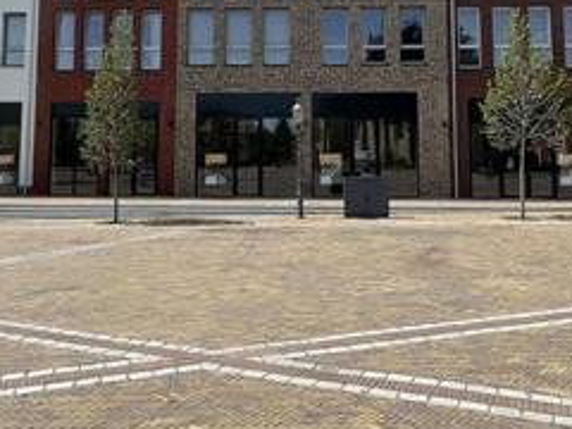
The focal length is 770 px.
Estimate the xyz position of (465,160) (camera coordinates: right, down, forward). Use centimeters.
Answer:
(694, -217, 3001)

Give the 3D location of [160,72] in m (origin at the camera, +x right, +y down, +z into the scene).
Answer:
(-5.07, -5.79, 30.72)

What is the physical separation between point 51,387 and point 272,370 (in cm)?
175

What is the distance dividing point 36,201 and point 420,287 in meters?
19.5

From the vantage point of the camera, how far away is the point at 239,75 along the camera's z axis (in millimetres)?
30353

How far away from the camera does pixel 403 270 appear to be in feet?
40.1

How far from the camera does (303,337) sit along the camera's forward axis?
306 inches

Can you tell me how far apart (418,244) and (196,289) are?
21.5 feet

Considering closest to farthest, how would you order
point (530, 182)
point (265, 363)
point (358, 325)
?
point (265, 363)
point (358, 325)
point (530, 182)

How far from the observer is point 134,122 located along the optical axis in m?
23.6

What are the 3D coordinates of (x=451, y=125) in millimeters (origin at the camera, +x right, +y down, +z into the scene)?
(6416, -3551, 29926)

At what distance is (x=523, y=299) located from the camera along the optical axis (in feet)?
32.1

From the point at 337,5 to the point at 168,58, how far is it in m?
7.15

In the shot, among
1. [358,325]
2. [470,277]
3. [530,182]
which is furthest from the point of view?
[530,182]

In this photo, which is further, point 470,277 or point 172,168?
point 172,168

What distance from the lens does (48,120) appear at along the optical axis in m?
30.9

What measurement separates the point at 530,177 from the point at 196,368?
83.7ft

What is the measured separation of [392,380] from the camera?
20.8 feet

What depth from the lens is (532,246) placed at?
15275 millimetres

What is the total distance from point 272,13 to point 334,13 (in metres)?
2.50

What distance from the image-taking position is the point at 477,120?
98.3ft

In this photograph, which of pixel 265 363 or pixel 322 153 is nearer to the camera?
pixel 265 363

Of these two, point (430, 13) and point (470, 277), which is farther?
point (430, 13)
